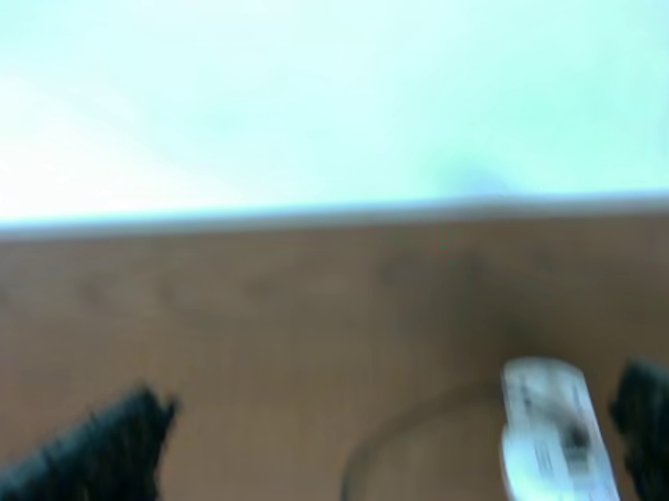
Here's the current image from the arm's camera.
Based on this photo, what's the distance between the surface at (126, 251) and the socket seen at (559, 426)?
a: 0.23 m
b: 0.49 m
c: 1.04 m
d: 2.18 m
b: 0.49 m

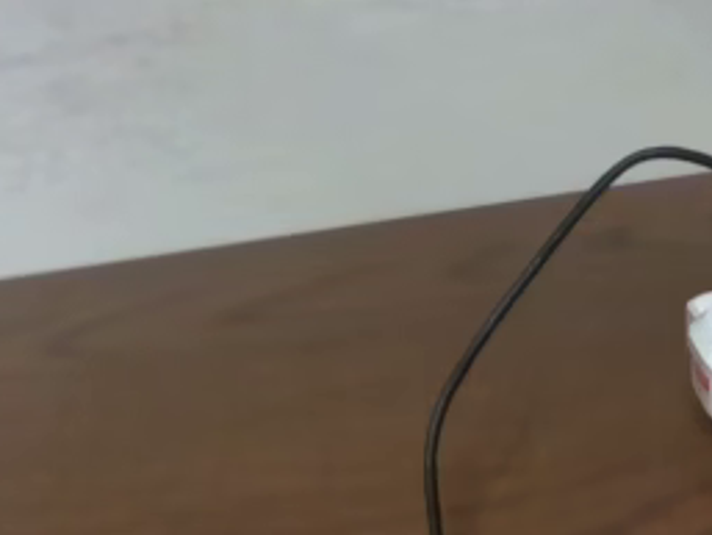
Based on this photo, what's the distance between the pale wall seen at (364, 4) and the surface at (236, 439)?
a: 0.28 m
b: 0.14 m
a: 0.28 m

